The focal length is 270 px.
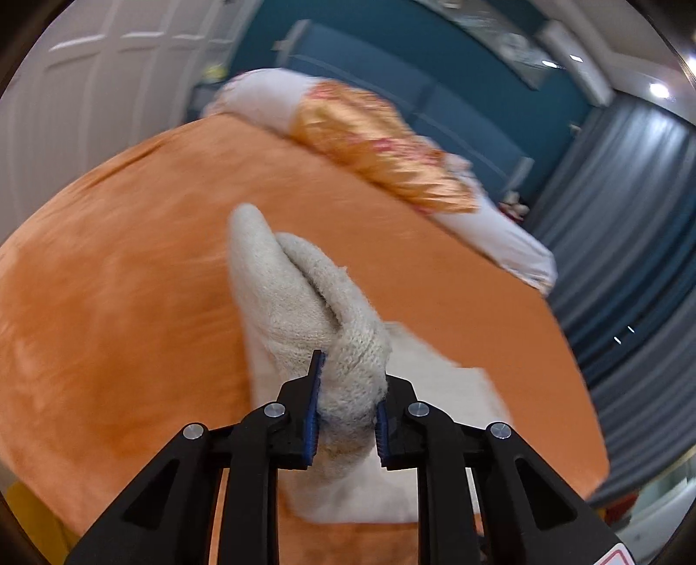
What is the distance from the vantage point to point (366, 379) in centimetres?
9.5

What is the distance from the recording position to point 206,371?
0.244 m

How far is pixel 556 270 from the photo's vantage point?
1485 millimetres

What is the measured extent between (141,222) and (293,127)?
2.315 feet

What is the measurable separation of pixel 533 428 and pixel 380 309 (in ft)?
1.430

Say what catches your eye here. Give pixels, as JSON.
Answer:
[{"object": "white sweater", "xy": [335, 347]}]

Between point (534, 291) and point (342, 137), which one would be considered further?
point (534, 291)

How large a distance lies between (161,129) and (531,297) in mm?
2193

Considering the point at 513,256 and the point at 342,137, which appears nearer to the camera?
the point at 342,137

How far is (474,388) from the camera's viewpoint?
40.6 cm

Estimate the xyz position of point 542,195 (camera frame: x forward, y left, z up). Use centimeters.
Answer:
(173.3, -161.6, 82.1)

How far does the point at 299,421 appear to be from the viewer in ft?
0.242

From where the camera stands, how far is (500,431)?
63mm

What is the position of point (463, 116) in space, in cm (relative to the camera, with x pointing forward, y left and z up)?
(142.3, -76.7, 120.1)

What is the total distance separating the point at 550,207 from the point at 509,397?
1.944 meters

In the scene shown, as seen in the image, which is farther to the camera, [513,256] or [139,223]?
[513,256]

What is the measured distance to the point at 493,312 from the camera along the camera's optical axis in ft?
2.244

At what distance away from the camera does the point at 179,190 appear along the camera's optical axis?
1.316 ft
